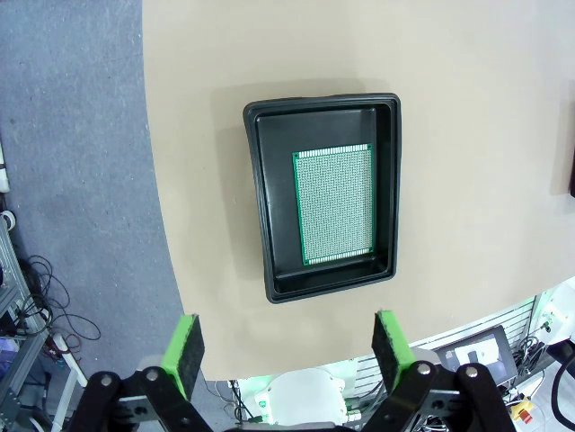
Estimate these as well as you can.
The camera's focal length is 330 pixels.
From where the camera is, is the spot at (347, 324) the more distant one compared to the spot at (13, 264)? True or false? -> false
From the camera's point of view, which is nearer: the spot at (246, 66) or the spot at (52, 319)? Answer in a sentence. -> In the depth comparison of the spot at (246, 66) and the spot at (52, 319), the closer one is the spot at (246, 66).
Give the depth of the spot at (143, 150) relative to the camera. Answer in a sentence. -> The depth of the spot at (143, 150) is 106.5cm.
